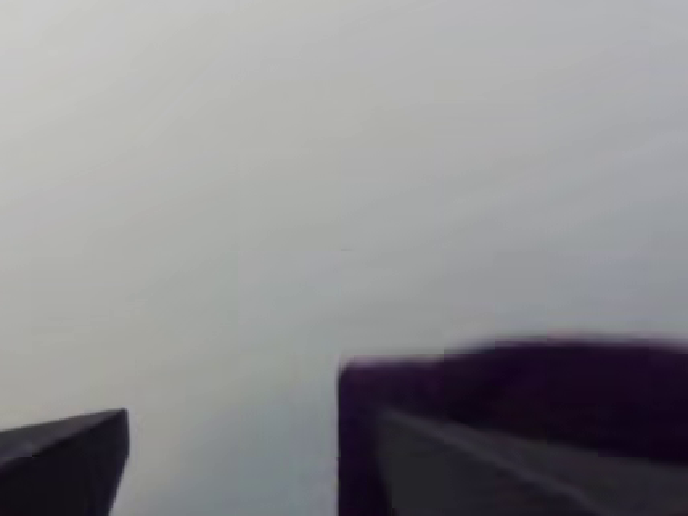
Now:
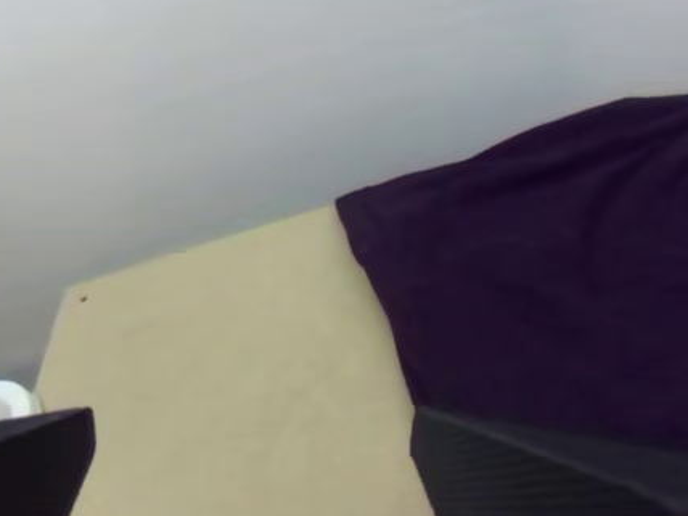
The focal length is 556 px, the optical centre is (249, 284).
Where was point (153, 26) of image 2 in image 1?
[67, 208]
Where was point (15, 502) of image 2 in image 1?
on the gripper
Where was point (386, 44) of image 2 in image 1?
[456, 227]
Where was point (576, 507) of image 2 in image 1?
on the gripper
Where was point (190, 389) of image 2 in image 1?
out of view
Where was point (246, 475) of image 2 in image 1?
out of view
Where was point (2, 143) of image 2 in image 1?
out of view
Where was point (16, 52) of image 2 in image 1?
out of view
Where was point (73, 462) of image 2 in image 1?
on the gripper
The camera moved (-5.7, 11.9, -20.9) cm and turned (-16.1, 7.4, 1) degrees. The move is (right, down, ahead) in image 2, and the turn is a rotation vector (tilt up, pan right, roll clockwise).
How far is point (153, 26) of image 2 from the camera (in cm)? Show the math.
Match in image 1: (67, 208)
Lens distortion: too large to triangulate
Depth by eye ≈ 48.3 cm
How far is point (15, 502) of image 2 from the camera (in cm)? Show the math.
Match in image 1: it moves with the camera, so can't triangulate
Depth by eye ≈ 7.6 cm
